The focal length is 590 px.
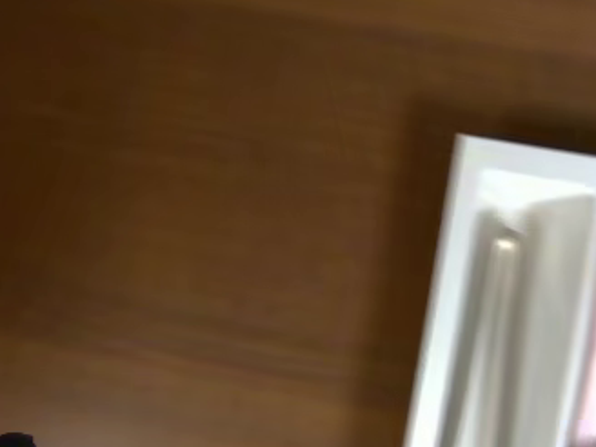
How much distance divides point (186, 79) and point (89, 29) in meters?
0.089

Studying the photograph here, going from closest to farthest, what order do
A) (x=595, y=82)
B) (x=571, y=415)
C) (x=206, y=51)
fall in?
(x=571, y=415) → (x=595, y=82) → (x=206, y=51)

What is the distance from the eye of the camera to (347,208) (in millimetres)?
433

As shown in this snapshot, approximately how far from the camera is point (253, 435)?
1.401 feet

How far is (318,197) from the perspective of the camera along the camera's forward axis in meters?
0.437

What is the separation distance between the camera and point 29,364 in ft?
1.497

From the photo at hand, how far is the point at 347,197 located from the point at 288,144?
6.0cm

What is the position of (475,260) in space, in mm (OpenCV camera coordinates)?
(127, 27, 415)

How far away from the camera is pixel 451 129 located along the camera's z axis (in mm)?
428

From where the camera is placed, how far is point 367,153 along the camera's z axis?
17.11 inches

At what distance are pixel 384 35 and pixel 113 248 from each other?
0.258 m

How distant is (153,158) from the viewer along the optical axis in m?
0.458

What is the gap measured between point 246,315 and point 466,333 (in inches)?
6.29

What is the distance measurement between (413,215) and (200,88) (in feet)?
0.614

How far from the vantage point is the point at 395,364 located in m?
0.417

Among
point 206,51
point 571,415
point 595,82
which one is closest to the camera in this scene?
point 571,415

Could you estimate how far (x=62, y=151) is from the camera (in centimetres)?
46.9

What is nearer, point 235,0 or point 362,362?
point 362,362

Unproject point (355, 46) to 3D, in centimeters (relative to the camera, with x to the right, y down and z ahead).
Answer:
(4.3, -13.1, 44.4)

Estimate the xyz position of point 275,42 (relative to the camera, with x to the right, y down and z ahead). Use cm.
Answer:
(-1.6, -13.6, 45.3)

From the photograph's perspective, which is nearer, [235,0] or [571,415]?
[571,415]

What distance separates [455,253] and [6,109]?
0.363 metres
